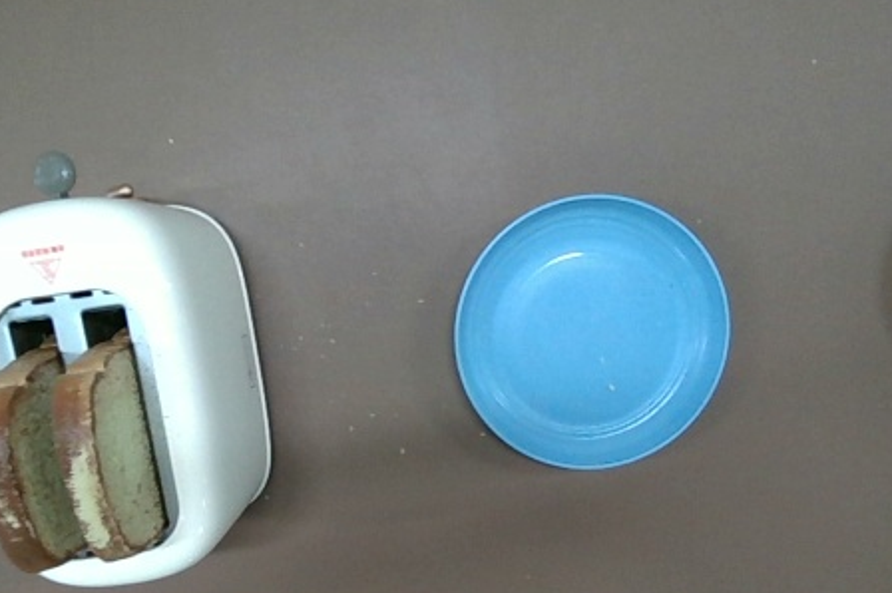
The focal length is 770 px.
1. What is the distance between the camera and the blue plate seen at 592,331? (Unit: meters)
0.573 meters
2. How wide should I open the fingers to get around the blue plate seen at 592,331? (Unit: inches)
7.8 inches
